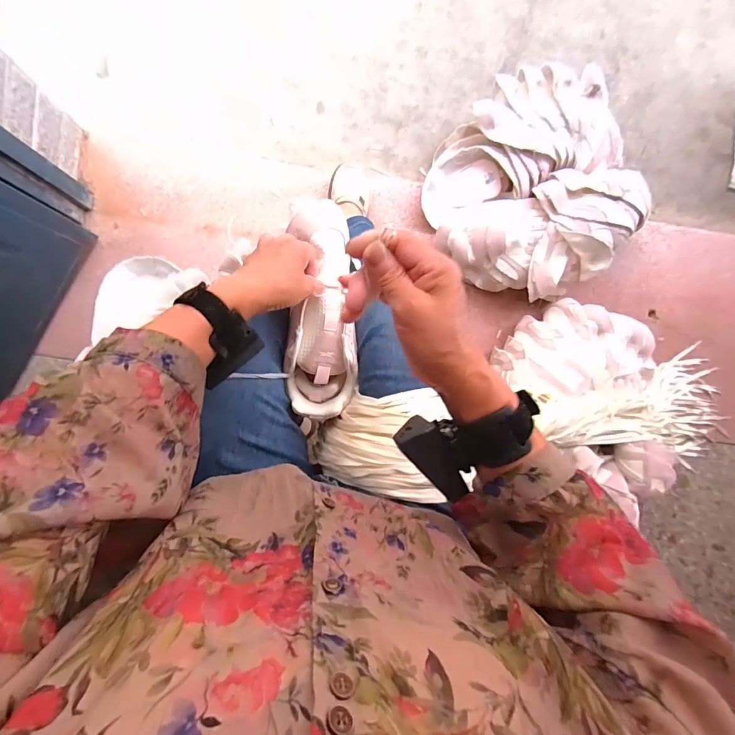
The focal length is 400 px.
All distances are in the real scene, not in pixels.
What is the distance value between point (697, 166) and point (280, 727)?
1.36m

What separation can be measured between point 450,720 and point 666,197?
125.7 centimetres

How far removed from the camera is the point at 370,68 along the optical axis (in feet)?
3.13

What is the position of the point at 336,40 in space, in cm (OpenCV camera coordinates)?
(-7.5, -78.8, 96.3)

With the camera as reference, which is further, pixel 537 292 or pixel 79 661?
pixel 537 292

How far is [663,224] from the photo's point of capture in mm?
956

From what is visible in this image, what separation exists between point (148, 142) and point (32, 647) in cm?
99.7

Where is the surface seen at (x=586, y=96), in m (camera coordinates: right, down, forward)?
(0.440, -0.545, 0.803)

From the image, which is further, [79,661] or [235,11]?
[235,11]

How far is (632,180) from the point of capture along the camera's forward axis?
815 mm

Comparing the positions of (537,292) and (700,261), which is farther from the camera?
(700,261)

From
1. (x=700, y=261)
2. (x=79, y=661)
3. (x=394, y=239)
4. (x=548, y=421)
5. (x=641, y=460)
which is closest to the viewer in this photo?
(x=79, y=661)

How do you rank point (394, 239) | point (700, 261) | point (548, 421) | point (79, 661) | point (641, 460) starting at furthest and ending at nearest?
point (700, 261), point (641, 460), point (548, 421), point (394, 239), point (79, 661)

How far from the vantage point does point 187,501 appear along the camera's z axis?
1.044 feet

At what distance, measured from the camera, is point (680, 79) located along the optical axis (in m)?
1.00

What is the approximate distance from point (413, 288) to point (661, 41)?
131.7cm

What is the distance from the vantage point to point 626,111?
3.266 feet

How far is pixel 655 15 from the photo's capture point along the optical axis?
1033mm

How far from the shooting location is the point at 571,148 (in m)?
0.83

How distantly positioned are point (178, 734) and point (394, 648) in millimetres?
100

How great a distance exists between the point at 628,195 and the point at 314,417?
2.539 ft

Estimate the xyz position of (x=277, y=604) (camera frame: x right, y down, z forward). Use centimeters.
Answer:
(-5.2, 13.7, 23.1)

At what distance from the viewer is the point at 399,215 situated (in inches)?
35.86
